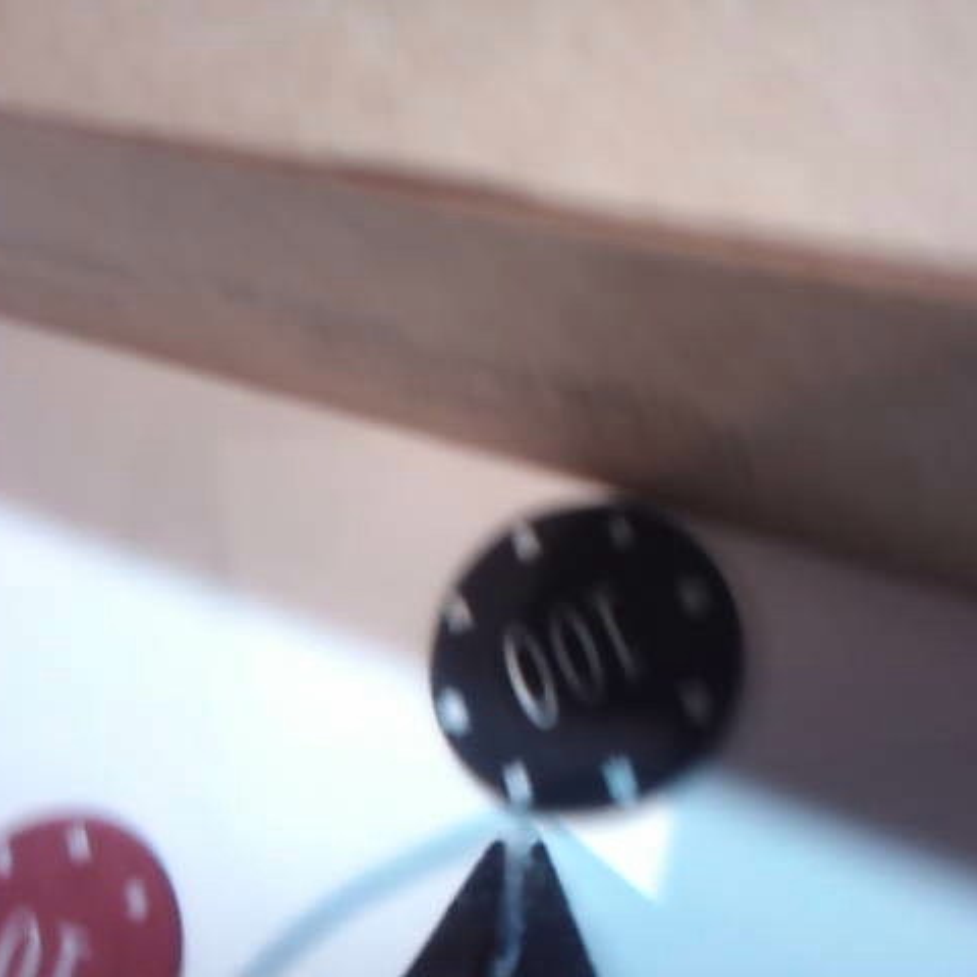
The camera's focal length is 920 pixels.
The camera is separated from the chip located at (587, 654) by 11cm.
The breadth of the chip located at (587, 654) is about 4cm.
